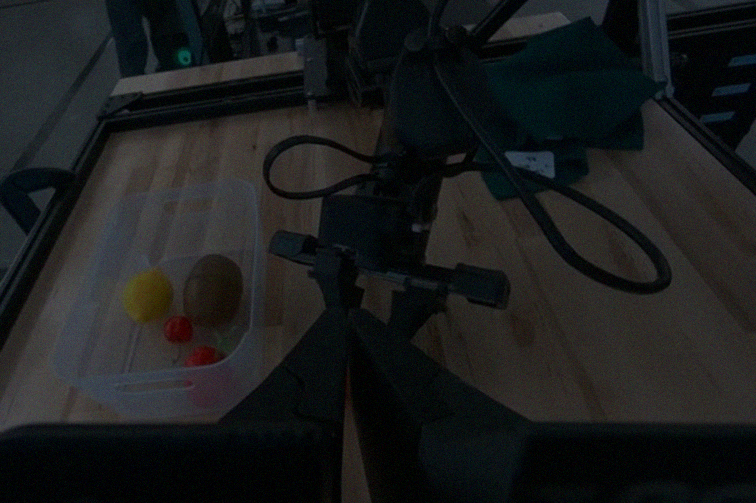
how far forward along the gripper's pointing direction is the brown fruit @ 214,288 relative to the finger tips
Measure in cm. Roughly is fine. 27
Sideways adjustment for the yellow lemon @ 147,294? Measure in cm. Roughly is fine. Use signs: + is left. 16
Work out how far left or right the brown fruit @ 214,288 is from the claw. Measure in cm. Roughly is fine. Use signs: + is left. 10
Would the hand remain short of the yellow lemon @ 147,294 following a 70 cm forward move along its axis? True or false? False
